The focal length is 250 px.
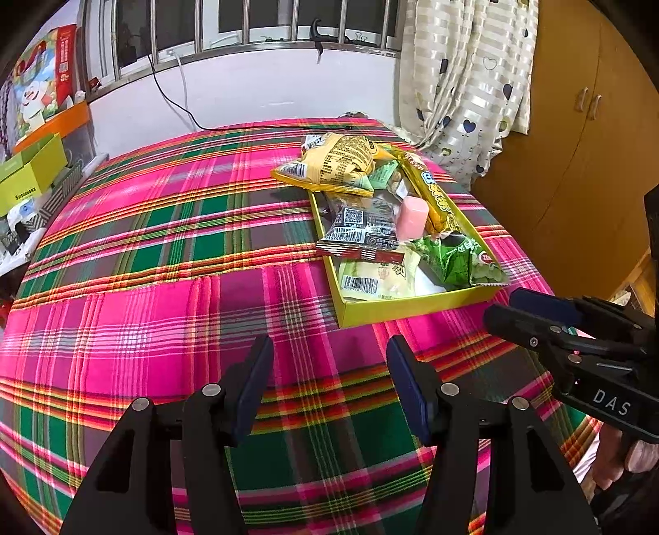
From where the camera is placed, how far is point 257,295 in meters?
0.199

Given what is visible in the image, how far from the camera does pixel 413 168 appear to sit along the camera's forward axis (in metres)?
0.241

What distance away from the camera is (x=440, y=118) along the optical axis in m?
0.647

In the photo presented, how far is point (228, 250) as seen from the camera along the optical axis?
0.753ft

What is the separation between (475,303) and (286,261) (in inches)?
7.02

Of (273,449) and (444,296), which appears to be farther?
(444,296)

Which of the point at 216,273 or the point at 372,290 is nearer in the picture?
the point at 372,290

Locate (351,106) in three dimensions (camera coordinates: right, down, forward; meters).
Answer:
(0.078, -0.546, 0.679)

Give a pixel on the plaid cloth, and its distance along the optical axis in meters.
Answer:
(164, 246), 0.229 meters

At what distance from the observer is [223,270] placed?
0.699 feet

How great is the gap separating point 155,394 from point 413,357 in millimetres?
172

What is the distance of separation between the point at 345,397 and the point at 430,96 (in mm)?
842

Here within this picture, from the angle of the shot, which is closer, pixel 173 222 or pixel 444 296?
pixel 444 296

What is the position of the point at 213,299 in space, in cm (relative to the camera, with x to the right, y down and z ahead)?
(-9.3, 1.9, 19.3)

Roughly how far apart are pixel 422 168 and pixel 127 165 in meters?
0.575

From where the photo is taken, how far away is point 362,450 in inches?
5.09

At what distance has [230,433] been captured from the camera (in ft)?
0.200

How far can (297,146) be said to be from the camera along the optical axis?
408 millimetres
